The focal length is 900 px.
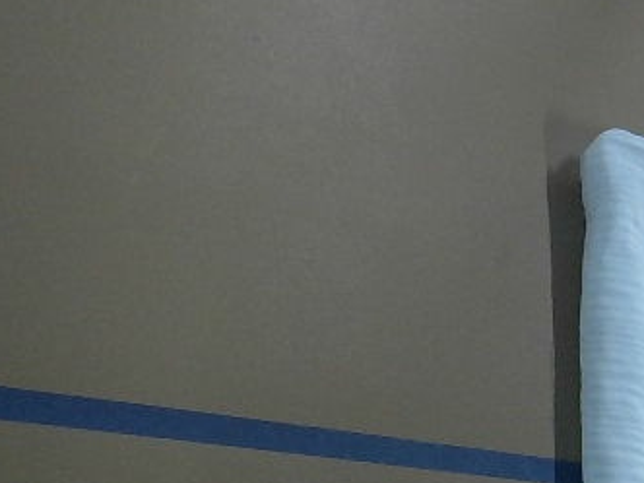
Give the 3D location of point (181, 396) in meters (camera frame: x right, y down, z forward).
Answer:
(-0.046, 0.051, 0.292)

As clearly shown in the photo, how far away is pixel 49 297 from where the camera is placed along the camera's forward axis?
283 mm

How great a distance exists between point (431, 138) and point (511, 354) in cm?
9.4

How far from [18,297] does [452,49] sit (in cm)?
21.7

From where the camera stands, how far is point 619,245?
15.64 inches

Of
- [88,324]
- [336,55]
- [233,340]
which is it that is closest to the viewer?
[88,324]

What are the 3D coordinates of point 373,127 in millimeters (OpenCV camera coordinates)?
(21, -46, 363)

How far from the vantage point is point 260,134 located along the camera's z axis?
33.8cm

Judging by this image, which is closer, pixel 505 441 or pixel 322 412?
pixel 322 412

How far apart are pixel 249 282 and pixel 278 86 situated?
3.17 inches

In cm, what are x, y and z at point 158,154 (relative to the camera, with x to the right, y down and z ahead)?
(-5.7, -3.0, 31.5)

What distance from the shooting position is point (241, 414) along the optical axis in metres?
0.300

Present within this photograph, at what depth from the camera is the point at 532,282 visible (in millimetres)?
377

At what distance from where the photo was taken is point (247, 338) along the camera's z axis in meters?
0.309

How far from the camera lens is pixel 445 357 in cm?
34.5

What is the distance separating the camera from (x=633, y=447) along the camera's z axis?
366 millimetres

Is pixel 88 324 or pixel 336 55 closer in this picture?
pixel 88 324

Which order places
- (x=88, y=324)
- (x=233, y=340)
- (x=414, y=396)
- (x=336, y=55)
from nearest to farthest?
(x=88, y=324) → (x=233, y=340) → (x=414, y=396) → (x=336, y=55)

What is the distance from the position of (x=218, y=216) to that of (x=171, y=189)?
1.9 centimetres

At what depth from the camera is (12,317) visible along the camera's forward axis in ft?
0.905

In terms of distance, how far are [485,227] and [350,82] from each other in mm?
82

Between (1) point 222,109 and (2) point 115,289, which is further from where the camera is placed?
(1) point 222,109

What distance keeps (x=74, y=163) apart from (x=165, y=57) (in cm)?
5.6
